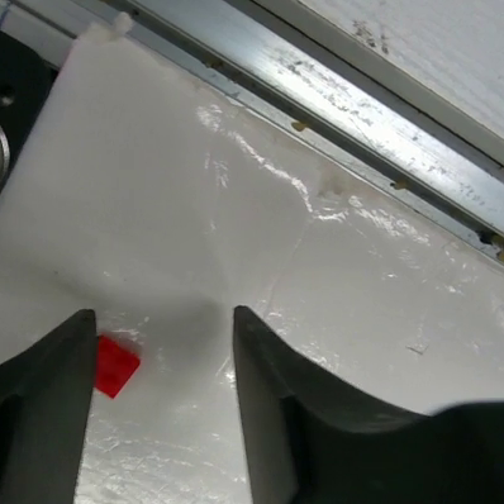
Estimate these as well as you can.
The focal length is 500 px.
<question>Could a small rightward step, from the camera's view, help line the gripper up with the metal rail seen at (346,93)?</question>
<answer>yes</answer>
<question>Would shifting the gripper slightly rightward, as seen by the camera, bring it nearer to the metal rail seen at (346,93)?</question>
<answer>yes</answer>
